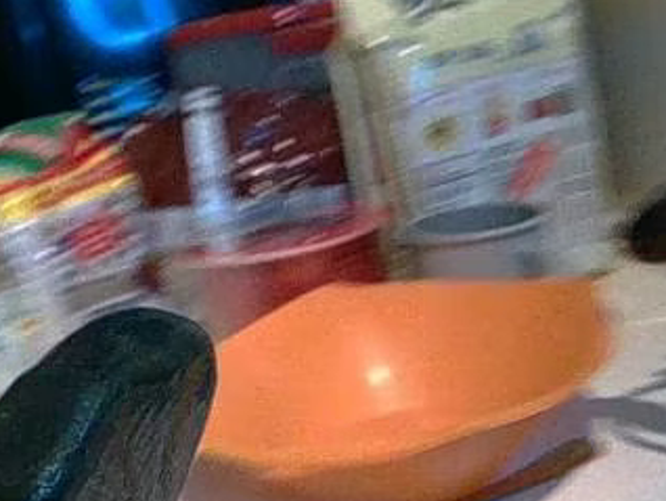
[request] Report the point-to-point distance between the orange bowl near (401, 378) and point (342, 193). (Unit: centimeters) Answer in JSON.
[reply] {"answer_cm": 18.7}
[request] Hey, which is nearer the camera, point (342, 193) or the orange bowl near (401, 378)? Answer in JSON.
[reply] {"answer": "orange bowl near (401, 378)"}
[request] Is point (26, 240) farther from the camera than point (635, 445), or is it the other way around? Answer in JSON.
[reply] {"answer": "point (26, 240)"}
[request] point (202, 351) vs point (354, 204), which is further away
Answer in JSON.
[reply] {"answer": "point (354, 204)"}
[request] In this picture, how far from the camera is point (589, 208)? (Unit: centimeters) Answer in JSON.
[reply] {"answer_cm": 55.3}
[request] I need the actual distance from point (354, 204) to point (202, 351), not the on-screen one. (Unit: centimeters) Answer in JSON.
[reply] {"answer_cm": 46.9}
